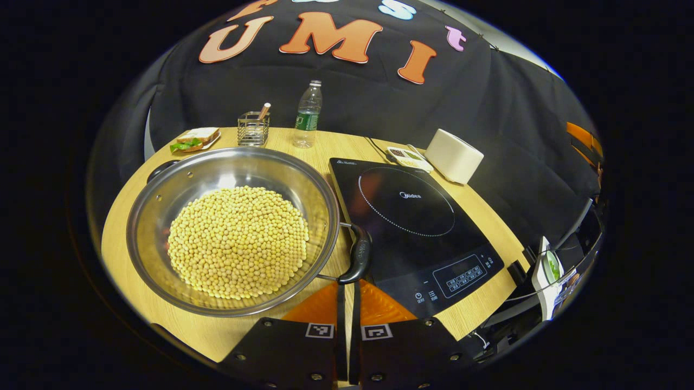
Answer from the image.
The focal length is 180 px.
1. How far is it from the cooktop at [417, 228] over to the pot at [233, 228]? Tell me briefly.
About 26.3 cm apart.
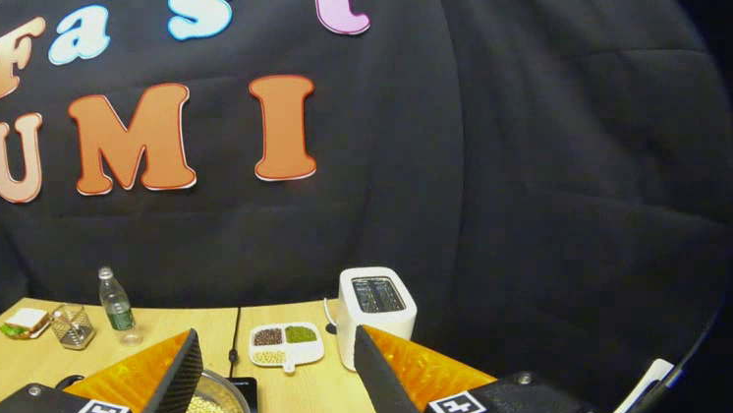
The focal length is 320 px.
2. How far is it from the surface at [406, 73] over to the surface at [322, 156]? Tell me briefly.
About 37.8 cm apart.
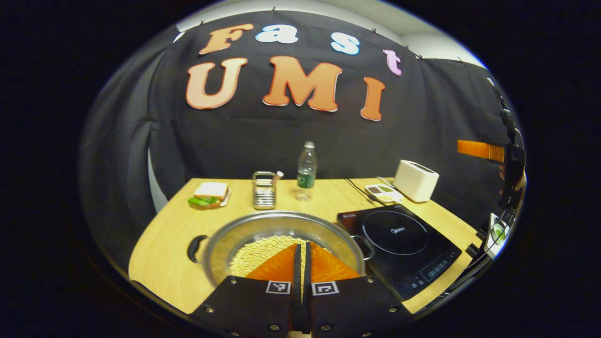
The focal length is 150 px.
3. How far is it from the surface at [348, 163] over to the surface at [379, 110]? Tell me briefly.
About 42.0 cm apart.
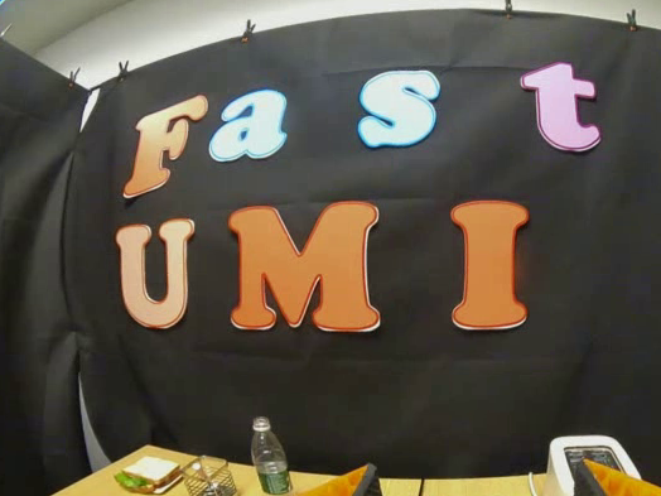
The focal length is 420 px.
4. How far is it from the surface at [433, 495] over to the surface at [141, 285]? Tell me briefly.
About 91.5 cm apart.
